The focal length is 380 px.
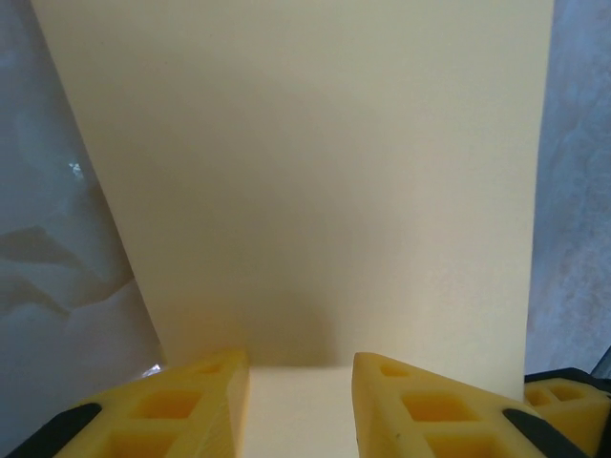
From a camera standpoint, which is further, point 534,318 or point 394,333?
point 534,318

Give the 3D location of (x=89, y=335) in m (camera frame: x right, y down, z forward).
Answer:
(-0.049, 0.024, 0.087)

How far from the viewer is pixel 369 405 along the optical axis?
73 mm

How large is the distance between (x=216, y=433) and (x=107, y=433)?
0.017 meters

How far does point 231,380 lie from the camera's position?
7.4 cm

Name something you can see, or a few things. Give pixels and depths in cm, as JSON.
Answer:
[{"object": "paper", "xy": [305, 173], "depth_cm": 9.4}]

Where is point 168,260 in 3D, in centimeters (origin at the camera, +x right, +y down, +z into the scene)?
(-3.1, 0.7, 9.0)

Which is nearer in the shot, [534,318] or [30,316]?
[30,316]

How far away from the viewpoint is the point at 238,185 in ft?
0.294

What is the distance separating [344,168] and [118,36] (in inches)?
2.25

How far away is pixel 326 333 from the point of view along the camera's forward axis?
0.350ft

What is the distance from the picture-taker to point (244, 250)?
0.309 ft

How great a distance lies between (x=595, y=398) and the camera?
13.9 centimetres

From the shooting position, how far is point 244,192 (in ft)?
0.297

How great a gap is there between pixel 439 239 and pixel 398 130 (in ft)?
0.112

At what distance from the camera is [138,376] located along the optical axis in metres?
0.096

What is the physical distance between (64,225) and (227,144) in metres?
0.039

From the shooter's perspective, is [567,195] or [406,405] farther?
[567,195]
